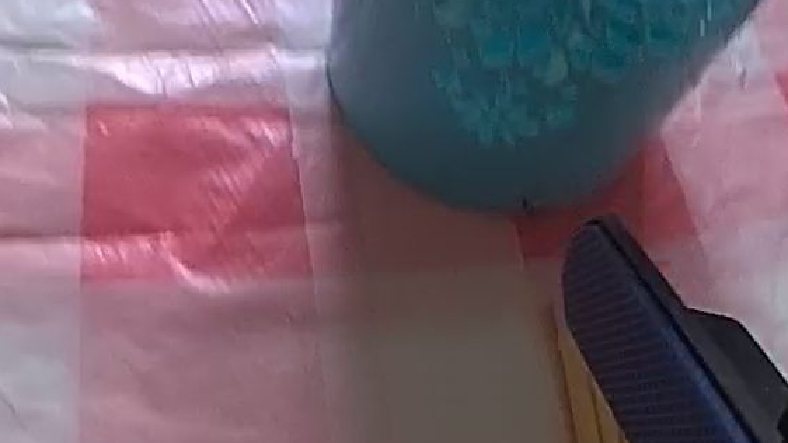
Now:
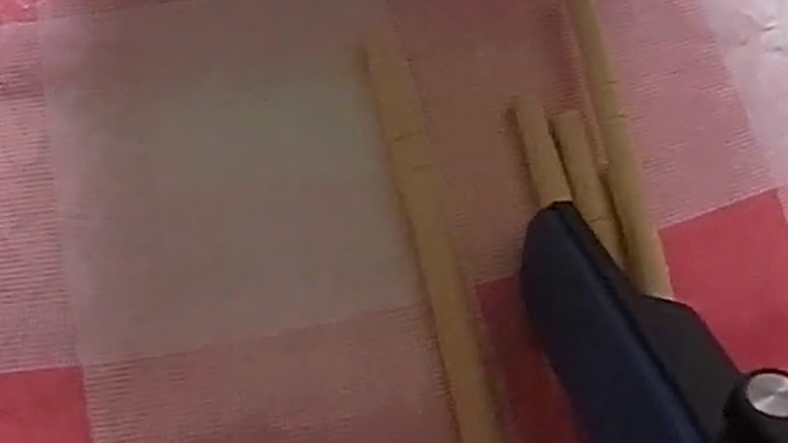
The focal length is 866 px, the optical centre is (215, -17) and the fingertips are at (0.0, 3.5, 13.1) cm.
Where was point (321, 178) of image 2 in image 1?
[490, 390]
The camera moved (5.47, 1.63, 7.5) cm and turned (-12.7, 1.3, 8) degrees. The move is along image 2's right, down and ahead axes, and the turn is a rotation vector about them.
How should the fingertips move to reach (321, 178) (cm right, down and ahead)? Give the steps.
In image 1: (490, 390)
Lens distortion: too large to triangulate
Depth: about 12.5 cm
Right of the camera = (x - centre x) * depth / focal length = (321 - 215) * 12.5 / 866 = 1.5 cm
Down from the camera = (y - centre y) * depth / focal length = (178 - (-17)) * 12.5 / 866 = 2.8 cm
Offset = (right, down, depth) - fingertips = (1.5, 2.8, 12.5) - (0.0, 3.5, 13.1) = (1.5, -0.7, -0.6) cm
If I closed now, would that point be between the fingertips? yes
